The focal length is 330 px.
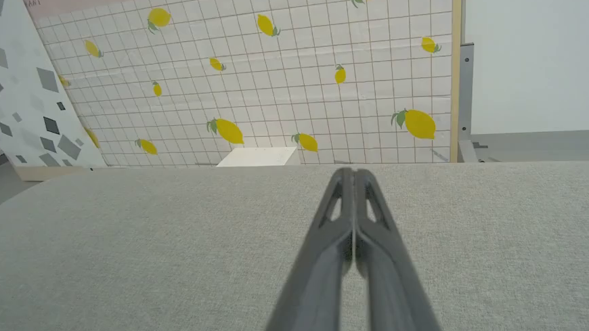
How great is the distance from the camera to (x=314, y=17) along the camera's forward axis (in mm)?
823

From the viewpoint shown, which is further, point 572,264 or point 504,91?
point 504,91

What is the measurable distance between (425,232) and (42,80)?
1420mm

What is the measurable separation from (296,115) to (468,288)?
0.799 m

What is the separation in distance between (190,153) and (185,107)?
0.572 ft

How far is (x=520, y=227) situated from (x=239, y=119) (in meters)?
0.894

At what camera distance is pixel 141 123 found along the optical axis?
3.962ft

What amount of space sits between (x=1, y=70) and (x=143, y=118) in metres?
0.590

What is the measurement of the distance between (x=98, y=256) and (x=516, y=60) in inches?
40.86

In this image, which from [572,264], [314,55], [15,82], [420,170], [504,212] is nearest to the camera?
[572,264]

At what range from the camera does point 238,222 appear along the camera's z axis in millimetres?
377

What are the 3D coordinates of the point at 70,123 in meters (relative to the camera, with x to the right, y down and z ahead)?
(-0.818, -0.157, 1.324)

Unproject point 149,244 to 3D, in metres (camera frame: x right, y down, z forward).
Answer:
(-0.150, 0.082, 0.378)

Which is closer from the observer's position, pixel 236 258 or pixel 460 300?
pixel 460 300

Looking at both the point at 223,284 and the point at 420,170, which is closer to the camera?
the point at 223,284

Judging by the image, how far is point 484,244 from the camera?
10.48 inches

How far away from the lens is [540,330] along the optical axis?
196mm

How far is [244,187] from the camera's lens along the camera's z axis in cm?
45.3

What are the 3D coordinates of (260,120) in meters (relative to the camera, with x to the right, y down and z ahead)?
(-0.099, -0.140, 1.038)

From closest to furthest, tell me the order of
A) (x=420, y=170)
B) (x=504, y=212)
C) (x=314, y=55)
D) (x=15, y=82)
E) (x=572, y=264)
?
(x=572, y=264) < (x=504, y=212) < (x=420, y=170) < (x=314, y=55) < (x=15, y=82)

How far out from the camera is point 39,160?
59.70 inches

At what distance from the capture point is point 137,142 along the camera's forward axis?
4.155ft

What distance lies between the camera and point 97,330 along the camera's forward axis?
0.948ft
